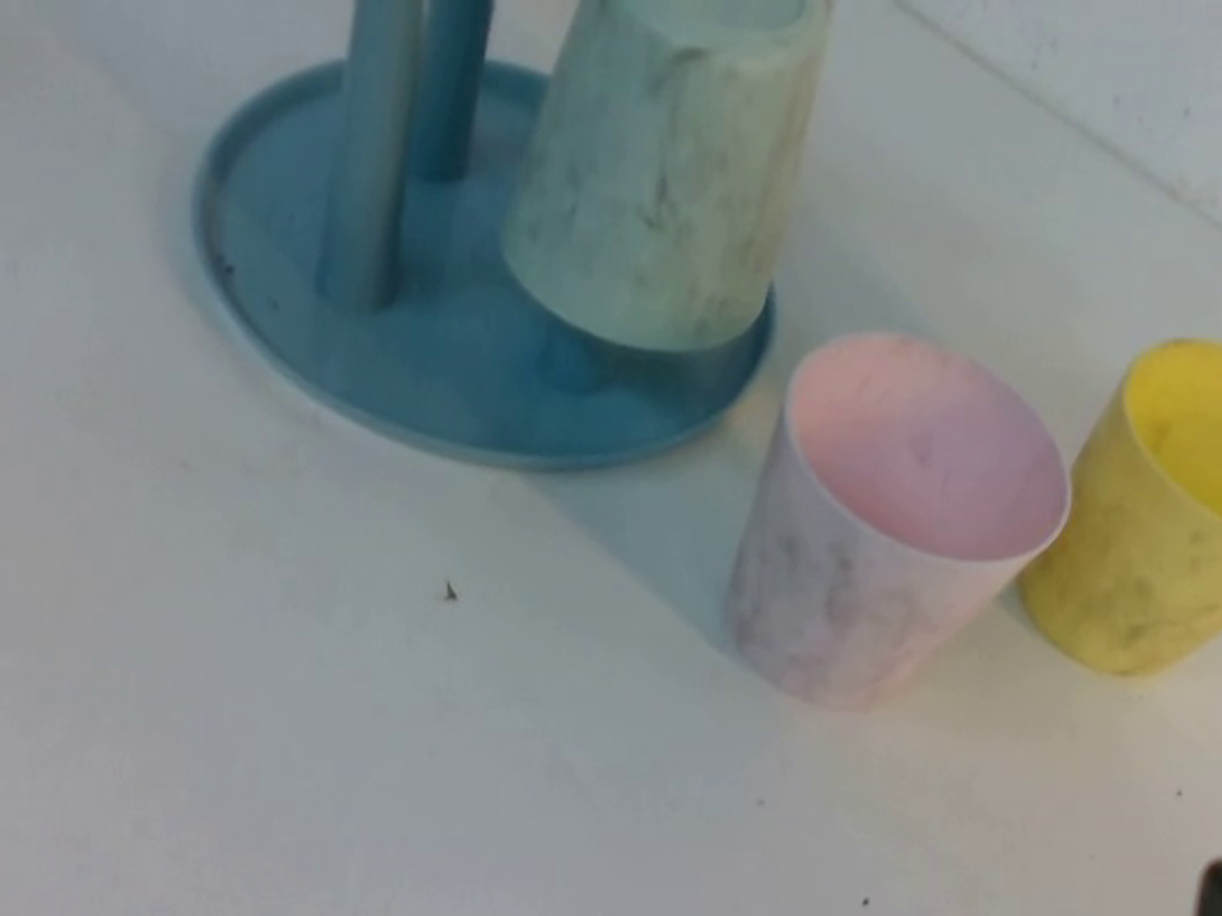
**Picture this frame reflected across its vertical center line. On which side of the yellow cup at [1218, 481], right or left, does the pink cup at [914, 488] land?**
right

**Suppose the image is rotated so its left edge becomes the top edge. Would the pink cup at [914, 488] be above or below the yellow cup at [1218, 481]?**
above

